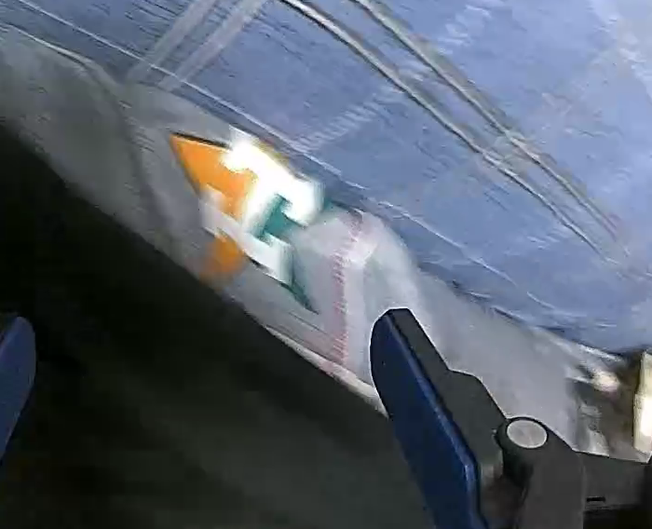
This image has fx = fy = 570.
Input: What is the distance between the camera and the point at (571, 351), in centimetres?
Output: Approximately 50.8 cm.
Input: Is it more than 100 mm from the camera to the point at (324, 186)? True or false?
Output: true
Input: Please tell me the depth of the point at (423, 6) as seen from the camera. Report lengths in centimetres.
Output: Depth: 17.3 cm.
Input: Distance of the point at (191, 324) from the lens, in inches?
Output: Its depth is about 8.2 in.
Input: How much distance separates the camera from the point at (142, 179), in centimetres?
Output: 21.8 cm from the camera.
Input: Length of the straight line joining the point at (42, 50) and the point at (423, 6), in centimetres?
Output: Somewhere around 13.6 cm.
